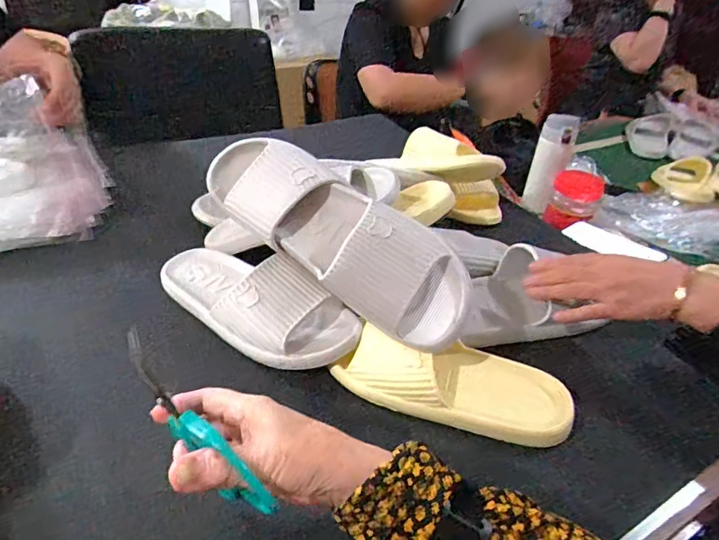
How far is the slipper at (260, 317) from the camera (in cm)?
52.1
